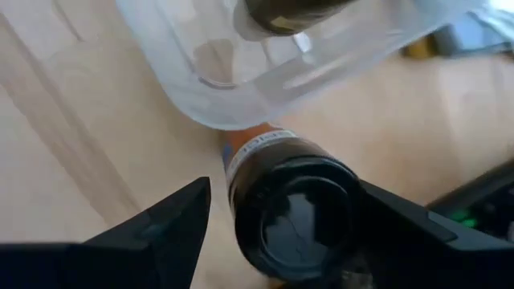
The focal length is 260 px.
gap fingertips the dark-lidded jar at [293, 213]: 30 mm
